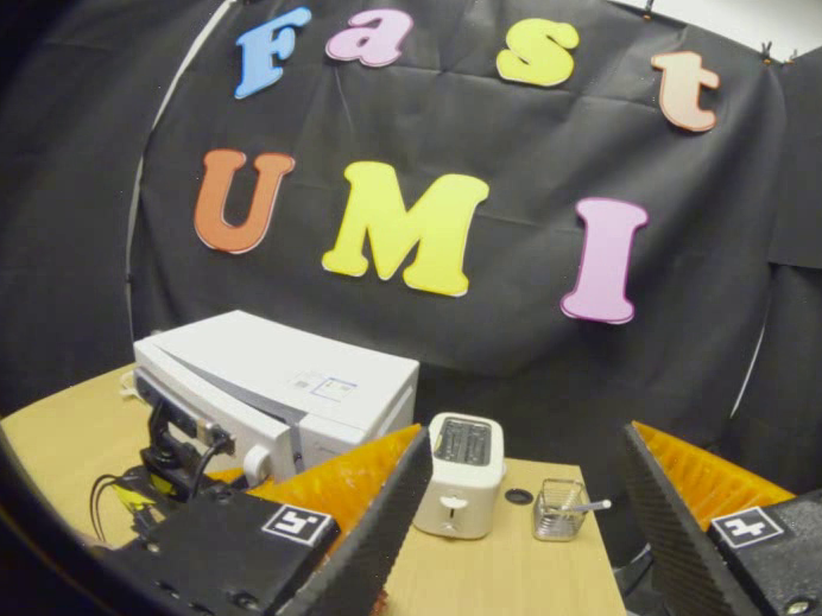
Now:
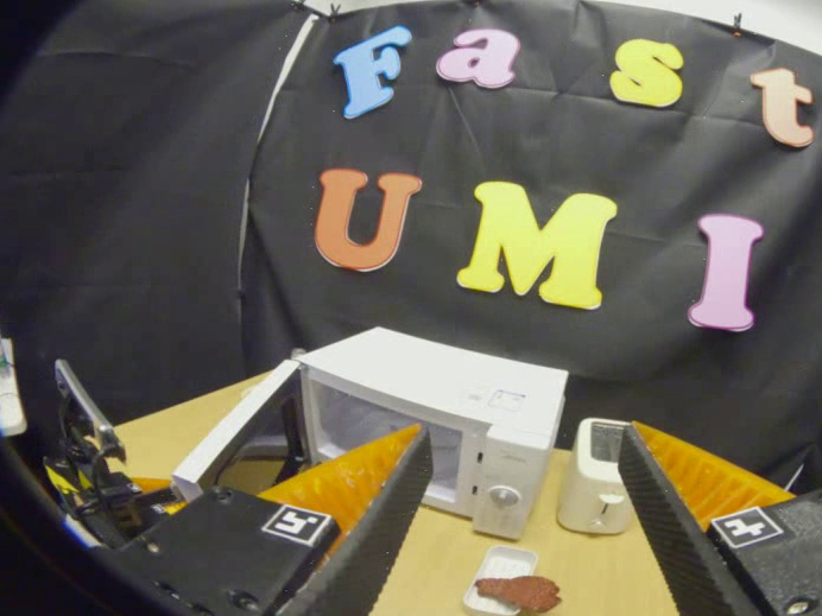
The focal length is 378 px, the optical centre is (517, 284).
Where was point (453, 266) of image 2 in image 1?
[318, 249]
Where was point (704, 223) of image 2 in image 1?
[582, 207]
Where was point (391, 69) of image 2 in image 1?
[285, 49]
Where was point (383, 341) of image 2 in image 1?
[235, 324]
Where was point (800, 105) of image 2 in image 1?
[703, 88]
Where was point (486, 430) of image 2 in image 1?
[302, 420]
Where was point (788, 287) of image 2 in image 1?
[676, 279]
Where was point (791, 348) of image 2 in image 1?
[681, 343]
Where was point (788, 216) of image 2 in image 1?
[678, 203]
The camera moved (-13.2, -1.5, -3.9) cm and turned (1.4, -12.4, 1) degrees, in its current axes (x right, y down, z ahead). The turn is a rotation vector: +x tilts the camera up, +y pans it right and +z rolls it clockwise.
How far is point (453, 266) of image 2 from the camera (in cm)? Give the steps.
Match in image 1: (318, 249)
Lens distortion: too large to triangulate
Depth ≈ 95.1 cm
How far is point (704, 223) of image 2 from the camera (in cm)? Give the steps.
Match in image 1: (582, 207)
Lens distortion: too large to triangulate
Depth ≈ 81.5 cm
